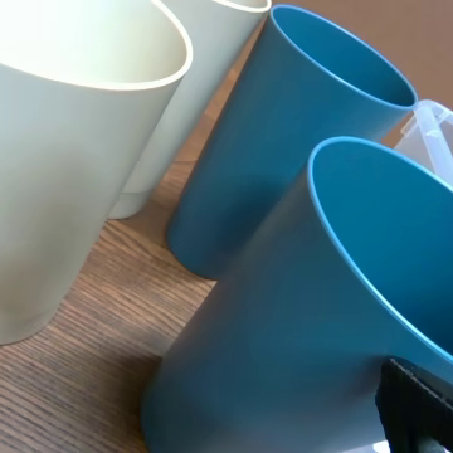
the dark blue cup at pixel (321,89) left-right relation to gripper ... right
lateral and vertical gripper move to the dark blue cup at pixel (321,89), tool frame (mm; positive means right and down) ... (65, -47)
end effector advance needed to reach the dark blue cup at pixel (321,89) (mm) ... 128
